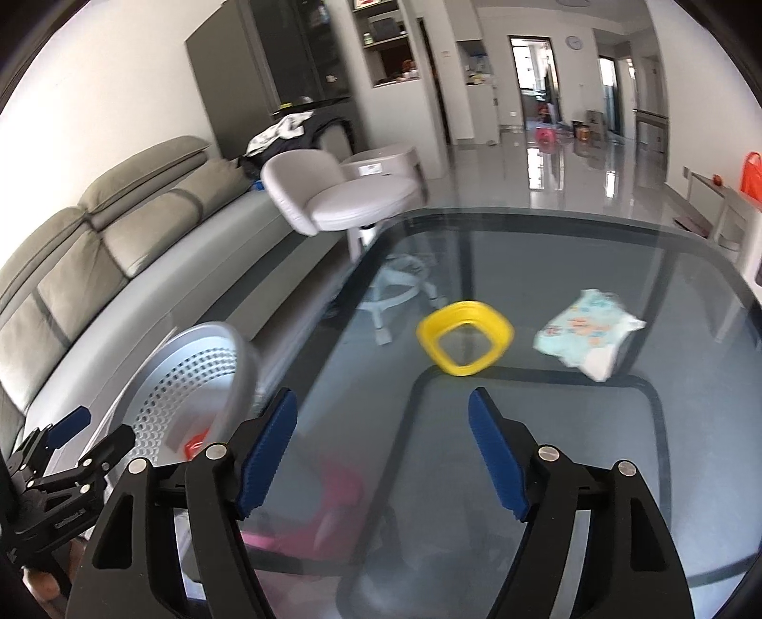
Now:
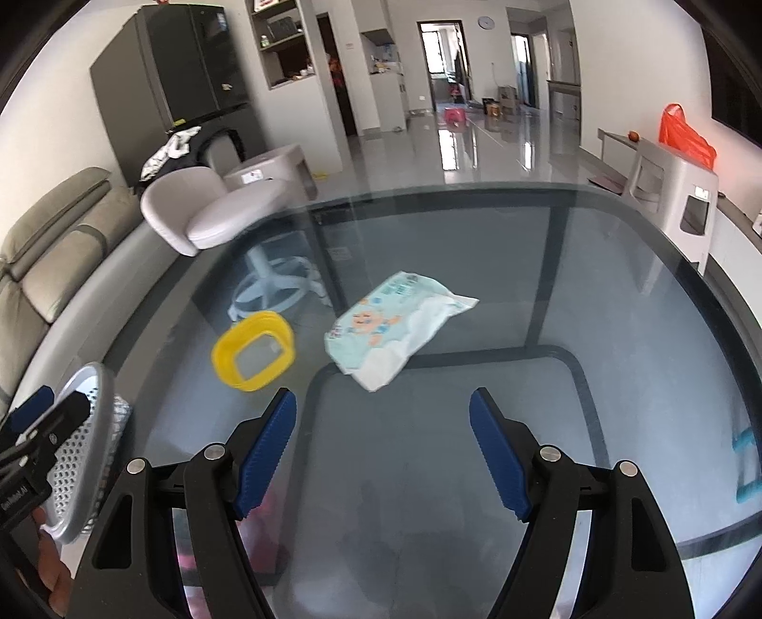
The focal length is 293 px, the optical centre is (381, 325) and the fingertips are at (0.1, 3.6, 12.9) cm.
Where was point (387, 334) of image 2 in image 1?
[604, 338]
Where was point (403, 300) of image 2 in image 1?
[606, 313]
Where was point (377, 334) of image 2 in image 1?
[595, 337]
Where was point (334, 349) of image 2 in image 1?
[550, 345]
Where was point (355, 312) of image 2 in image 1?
[568, 316]
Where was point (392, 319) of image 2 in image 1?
[604, 327]
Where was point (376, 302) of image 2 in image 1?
[585, 311]
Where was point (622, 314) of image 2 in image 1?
[697, 356]
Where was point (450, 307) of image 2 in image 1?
[629, 325]
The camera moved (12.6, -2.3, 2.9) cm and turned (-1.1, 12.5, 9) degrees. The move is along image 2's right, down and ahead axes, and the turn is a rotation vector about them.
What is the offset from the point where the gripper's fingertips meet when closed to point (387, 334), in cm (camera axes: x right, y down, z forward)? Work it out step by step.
Match in image 1: (604, 338)
Lens distortion: too large to triangulate
Depth by eye ≈ 18.7 cm
Right of the camera = (x - centre x) × depth / focal length = (387 - 381) × 18.7 / 293 = 0.4 cm
Down from the camera = (y - centre y) × depth / focal length = (334 - 325) × 18.7 / 293 = 0.6 cm
Offset = (right, down, depth) - fingertips = (0.4, 0.6, 18.7) - (0.1, 3.6, 12.9) = (0.3, -3.0, 5.8) cm
Between the fingers? no
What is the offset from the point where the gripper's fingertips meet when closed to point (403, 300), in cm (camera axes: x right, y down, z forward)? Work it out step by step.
Match in image 1: (606, 313)
Lens distortion: too large to triangulate
Depth by eye ≈ 20.2 cm
Right of the camera = (x - centre x) × depth / focal length = (403 - 381) × 20.2 / 293 = 1.5 cm
Down from the camera = (y - centre y) × depth / focal length = (300 - 325) × 20.2 / 293 = -1.7 cm
Offset = (right, down, depth) - fingertips = (1.5, -1.7, 20.2) - (0.1, 3.6, 12.9) = (1.4, -5.3, 7.3) cm
Between the fingers? no
